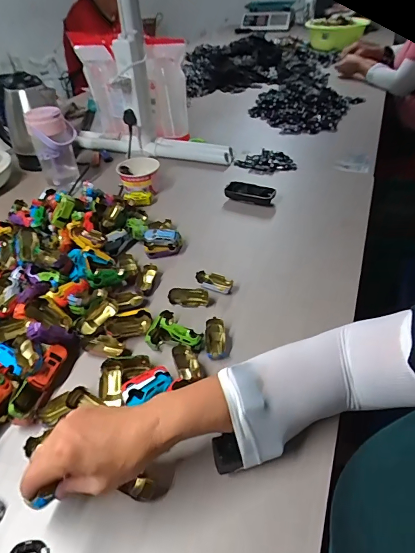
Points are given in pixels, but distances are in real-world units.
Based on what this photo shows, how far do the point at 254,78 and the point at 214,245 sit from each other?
68.9 cm

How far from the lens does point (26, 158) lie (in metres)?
1.010

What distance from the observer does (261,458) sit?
1.283ft

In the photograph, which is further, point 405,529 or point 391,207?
point 391,207

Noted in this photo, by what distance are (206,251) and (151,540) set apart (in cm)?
45.9

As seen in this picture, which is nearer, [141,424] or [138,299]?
[141,424]

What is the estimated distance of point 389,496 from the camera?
0.761 feet

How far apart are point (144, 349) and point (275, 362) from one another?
215mm

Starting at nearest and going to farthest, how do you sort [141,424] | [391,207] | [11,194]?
[141,424] → [11,194] → [391,207]

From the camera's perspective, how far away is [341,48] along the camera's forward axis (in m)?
1.027

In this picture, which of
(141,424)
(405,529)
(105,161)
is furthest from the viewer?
(105,161)

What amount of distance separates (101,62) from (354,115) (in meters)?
0.672

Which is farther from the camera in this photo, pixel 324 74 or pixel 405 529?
pixel 324 74

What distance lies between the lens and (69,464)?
0.322 metres

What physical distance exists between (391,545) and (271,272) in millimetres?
514

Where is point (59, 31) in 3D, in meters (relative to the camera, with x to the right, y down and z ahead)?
(-0.877, -1.452, 2.231)

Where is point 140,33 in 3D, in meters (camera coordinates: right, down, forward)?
(-0.153, -0.557, 0.866)

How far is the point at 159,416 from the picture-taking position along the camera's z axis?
0.359m

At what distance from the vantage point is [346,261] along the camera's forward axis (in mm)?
667

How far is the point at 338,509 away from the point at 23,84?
1.066m

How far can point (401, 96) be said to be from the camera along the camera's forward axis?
1063 millimetres

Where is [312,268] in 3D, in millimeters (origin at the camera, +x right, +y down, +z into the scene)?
(192, -14, 688)

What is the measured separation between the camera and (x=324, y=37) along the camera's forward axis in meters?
1.007
